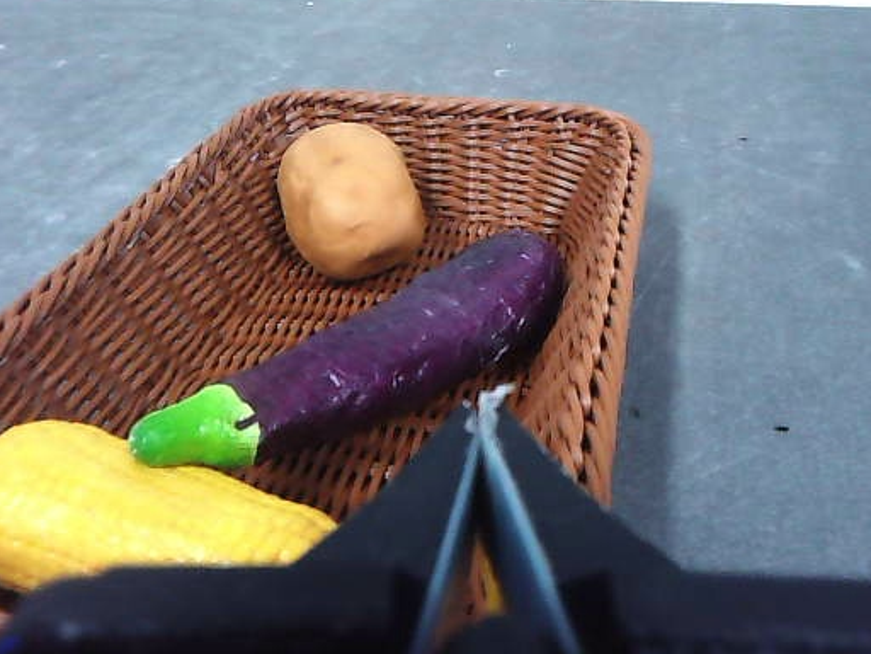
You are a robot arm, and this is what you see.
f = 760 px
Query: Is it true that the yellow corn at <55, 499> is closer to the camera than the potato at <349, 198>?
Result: Yes
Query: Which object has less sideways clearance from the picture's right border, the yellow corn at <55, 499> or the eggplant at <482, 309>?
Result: The eggplant
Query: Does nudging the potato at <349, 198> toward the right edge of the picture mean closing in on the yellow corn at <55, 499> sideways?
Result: No
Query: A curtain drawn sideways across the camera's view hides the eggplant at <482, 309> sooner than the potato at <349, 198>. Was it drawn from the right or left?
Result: Right
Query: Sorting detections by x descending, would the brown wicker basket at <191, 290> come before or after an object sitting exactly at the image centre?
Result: After
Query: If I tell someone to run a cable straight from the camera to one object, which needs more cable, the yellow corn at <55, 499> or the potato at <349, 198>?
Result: The potato
